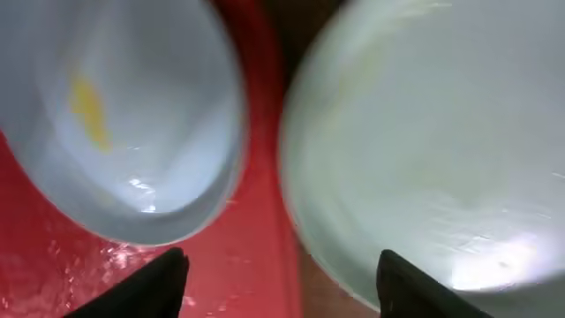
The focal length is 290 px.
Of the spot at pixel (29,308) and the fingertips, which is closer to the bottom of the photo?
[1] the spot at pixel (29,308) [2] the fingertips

[1]

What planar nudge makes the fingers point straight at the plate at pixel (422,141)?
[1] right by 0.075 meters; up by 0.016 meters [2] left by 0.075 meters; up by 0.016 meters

[1]

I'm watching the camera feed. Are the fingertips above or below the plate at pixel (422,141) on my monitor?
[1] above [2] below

[2]

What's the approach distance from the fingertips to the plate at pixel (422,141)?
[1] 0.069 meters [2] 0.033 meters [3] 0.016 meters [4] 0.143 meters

[1]

